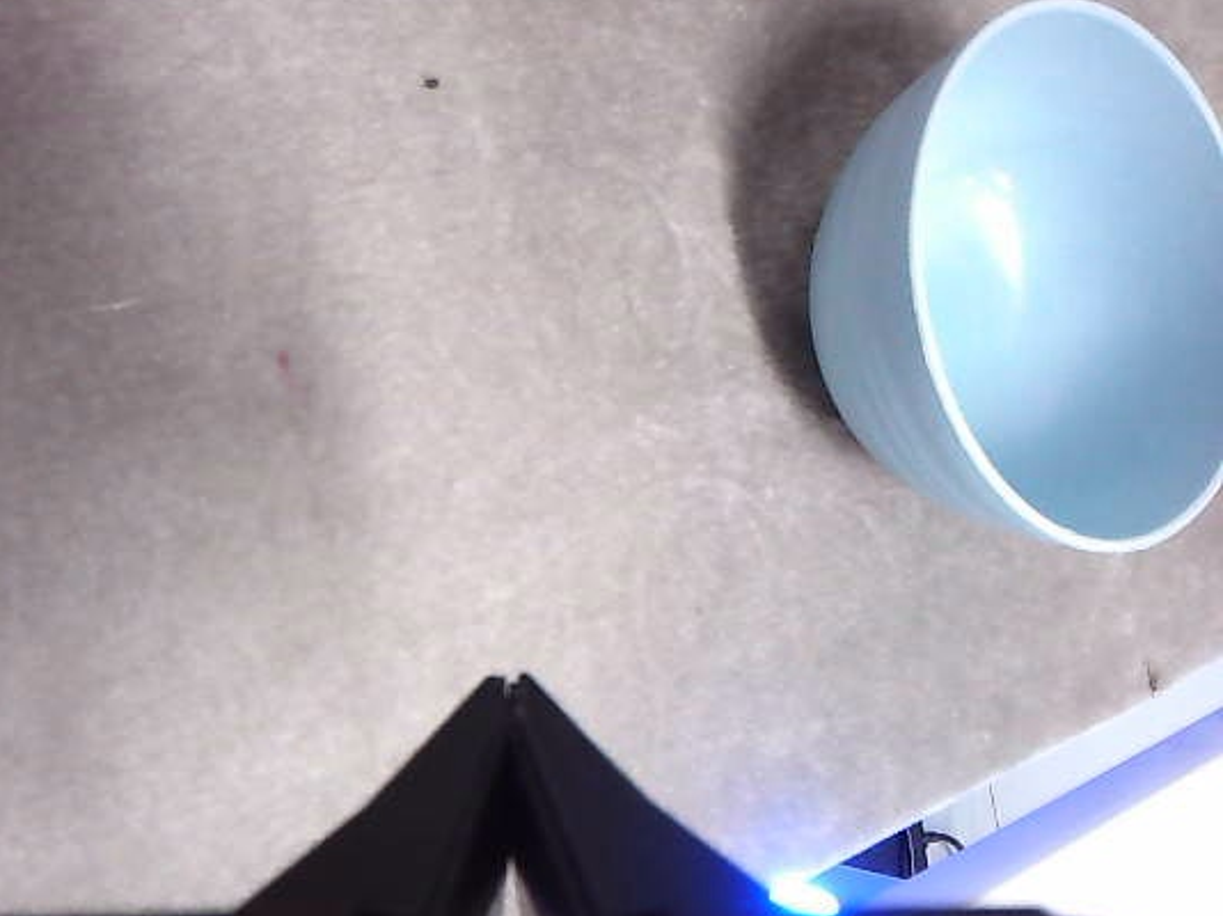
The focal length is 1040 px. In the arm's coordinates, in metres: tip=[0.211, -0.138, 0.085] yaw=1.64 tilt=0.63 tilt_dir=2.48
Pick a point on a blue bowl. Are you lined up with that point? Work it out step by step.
Blue bowl: at (1018, 269)
Going straight down, the gripper lands at: (335, 673)
Offset right in the image ≈ 0.185 m
Offset up in the image ≈ 0.102 m
Image right, in the arm's axes = (cos(yaw), sin(yaw)) = (cos(1.64), sin(1.64)) = (-0.069, 0.998)
Image up, in the arm's axes = (-sin(yaw), cos(yaw)) = (-0.998, -0.069)
Move = offset right × image right + offset up × image up = 0.185 × (-0.069, 0.998) + 0.102 × (-0.998, -0.069) = (-0.115, 0.178) m
New position = tip + move = (0.211, -0.138) + (-0.115, 0.178) = (0.096, 0.040) m
Distance to move = √((-0.115)² + 0.178²) = 0.212 m
Lined up (within 0.02 m)? 0.212 ≥ 0.02, so no
